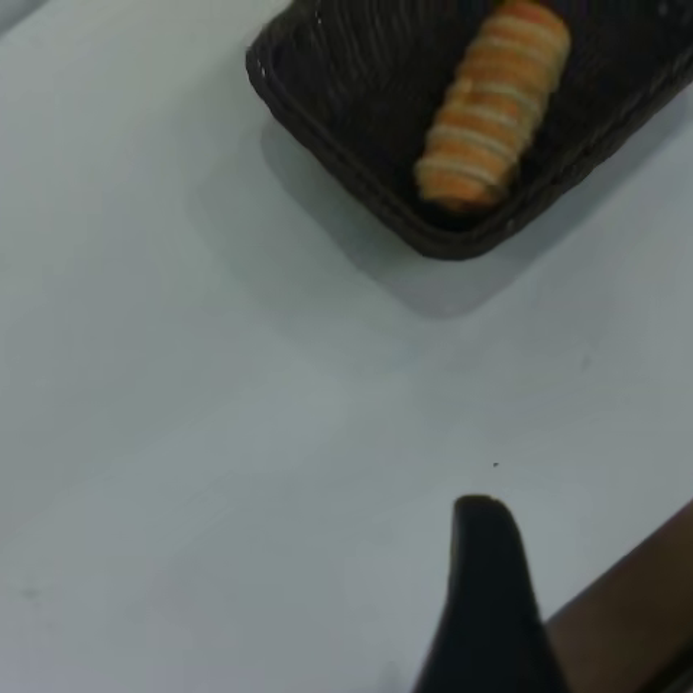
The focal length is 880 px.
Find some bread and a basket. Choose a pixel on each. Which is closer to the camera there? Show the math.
Bread: pixel (491, 103), depth: about 54.3 cm
Basket: pixel (346, 103), depth: about 60.2 cm
Comparison: 54.3 < 60.2
Closer: bread
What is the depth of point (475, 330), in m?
0.565
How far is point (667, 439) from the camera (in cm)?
53.4
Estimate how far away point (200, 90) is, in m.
0.633
